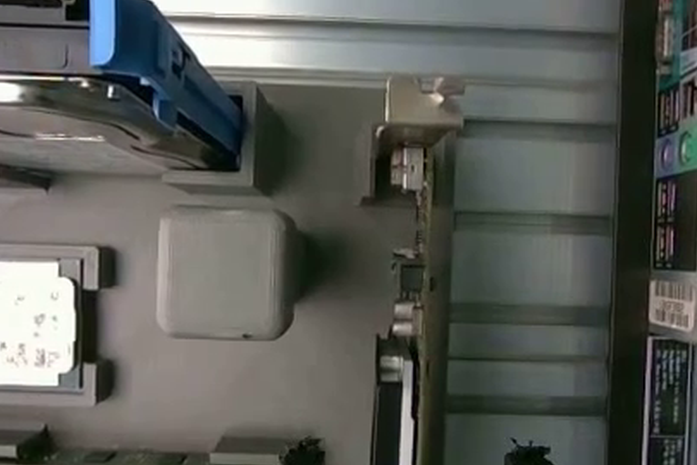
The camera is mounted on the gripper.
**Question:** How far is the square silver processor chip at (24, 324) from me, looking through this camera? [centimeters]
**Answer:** 26.8 centimeters

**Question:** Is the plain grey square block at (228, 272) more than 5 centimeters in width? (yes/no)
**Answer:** no

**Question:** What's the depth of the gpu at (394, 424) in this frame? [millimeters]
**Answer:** 215 millimeters

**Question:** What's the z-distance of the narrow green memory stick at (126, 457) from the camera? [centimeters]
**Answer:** 27.5 centimeters

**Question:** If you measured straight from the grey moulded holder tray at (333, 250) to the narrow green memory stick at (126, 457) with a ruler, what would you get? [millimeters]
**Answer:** 120 millimeters

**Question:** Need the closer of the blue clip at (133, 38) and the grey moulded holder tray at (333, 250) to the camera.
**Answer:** the blue clip

